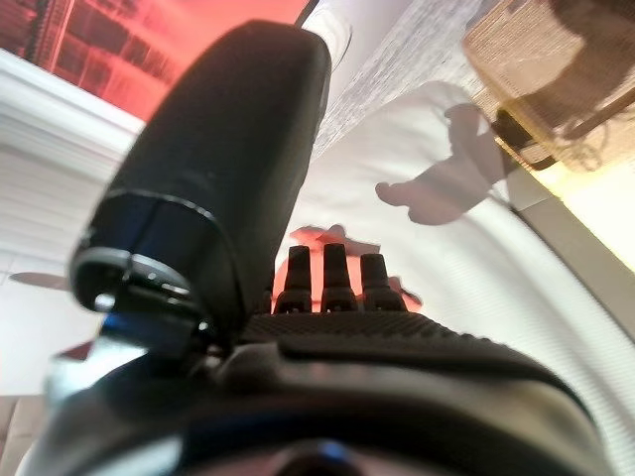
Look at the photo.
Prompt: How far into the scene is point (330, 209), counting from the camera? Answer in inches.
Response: 19.1 inches

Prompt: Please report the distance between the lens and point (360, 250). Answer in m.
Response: 0.425 meters

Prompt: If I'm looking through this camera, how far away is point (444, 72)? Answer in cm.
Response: 114.2 centimeters

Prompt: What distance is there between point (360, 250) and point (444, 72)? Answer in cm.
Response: 106.0 centimeters

